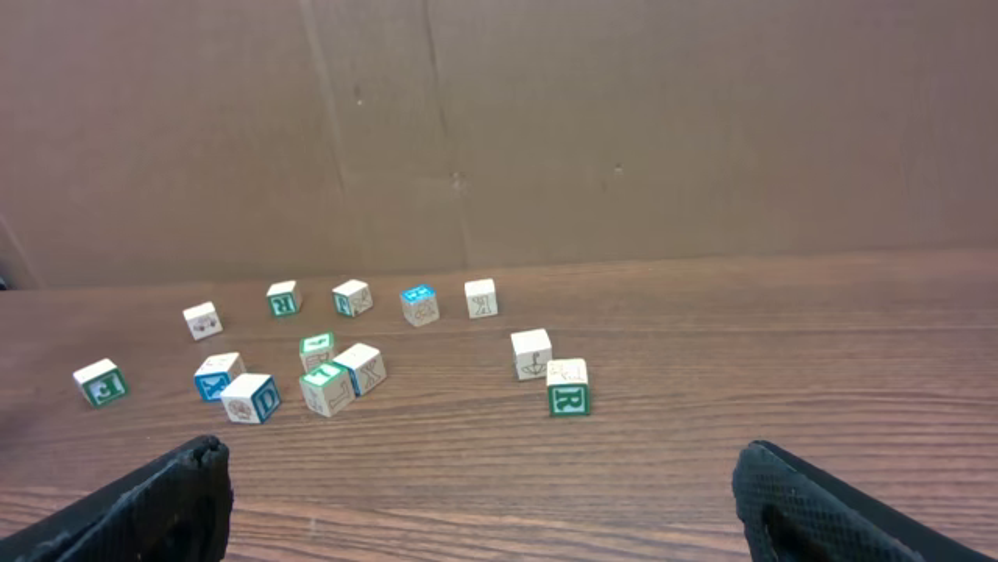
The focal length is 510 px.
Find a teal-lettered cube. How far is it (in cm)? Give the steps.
Position in the image: (102, 384)
Edges: (92, 365), (110, 401)
Size in the image = sqrt((110 - 92)**2 + (401 - 365)**2) = 40 px
Real size ~ 3.9 cm
Distance = focal length * real size / size in the image = 510 * 3.9 / 40 = 49.7 cm
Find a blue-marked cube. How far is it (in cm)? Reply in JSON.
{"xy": [220, 367], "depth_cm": 45.6}
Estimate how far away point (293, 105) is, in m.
0.622
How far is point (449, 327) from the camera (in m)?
0.531
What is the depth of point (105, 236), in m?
0.792
